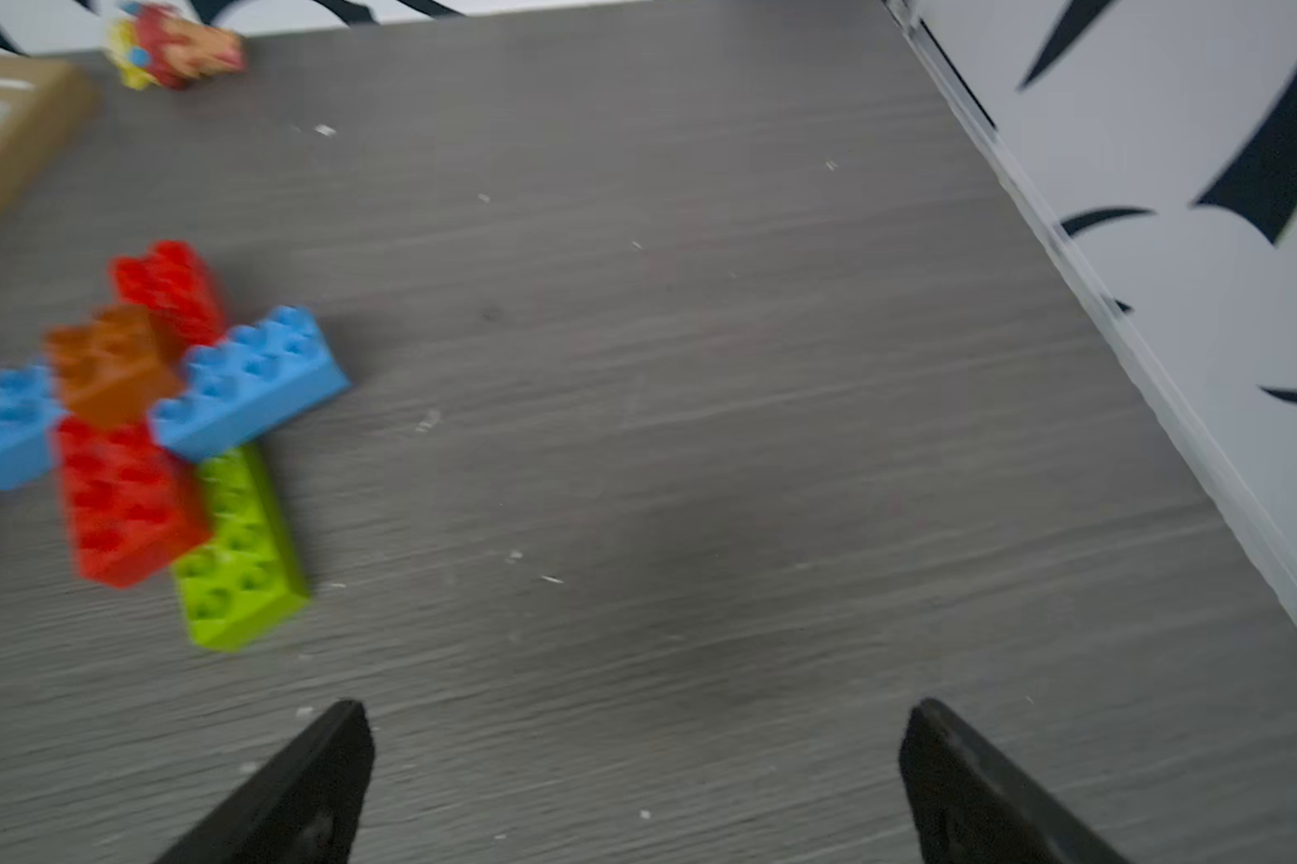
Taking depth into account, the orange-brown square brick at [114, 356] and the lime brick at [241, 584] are 0.095m apart.
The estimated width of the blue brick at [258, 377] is 0.040m.
